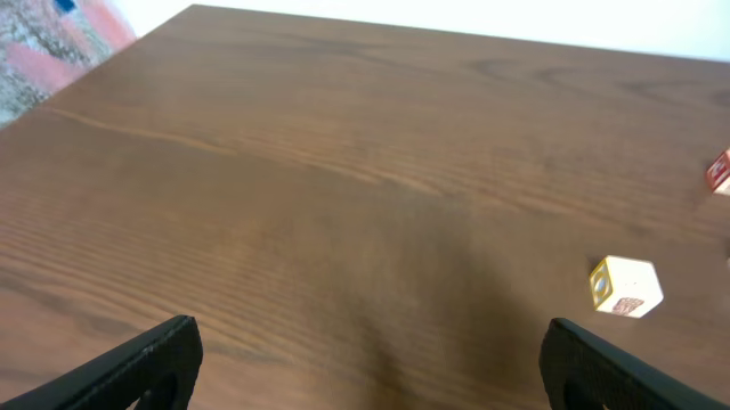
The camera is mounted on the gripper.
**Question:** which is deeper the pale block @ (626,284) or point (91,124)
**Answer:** point (91,124)

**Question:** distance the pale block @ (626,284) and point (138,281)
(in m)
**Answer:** 0.36

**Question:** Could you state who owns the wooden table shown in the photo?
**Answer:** The photo does not show who owns the table, so I cannot tell.

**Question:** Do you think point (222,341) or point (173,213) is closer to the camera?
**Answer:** point (222,341)

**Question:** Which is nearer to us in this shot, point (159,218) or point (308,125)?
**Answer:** point (159,218)

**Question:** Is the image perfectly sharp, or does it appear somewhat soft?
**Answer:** The image appears somewhat soft, with fine details lacking crispness.

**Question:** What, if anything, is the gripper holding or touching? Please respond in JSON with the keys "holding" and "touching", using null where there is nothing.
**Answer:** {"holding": null, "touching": null}

